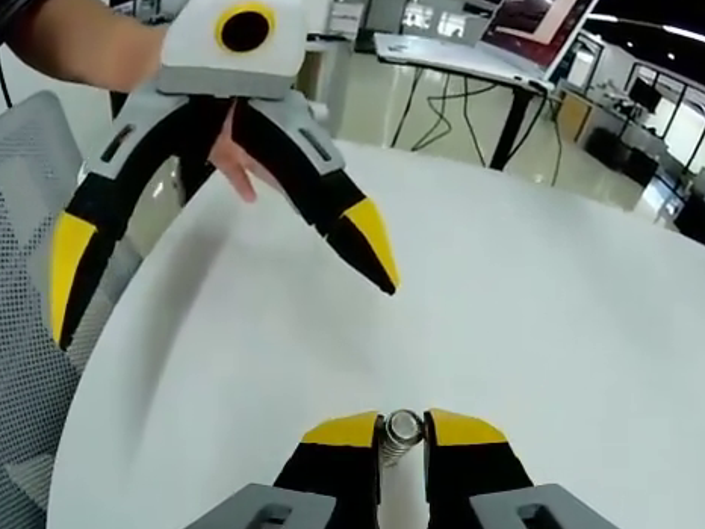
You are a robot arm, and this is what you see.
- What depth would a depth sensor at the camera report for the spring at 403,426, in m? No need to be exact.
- About 0.11 m
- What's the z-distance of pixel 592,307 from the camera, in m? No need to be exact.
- About 0.24 m
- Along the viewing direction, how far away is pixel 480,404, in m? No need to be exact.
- About 0.17 m
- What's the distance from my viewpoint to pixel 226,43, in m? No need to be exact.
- About 0.11 m
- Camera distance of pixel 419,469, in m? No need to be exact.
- About 0.14 m
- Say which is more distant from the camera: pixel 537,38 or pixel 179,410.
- Pixel 537,38
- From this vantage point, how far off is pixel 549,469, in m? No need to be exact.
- About 0.13 m
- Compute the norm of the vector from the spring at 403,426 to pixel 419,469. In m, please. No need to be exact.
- About 0.05 m
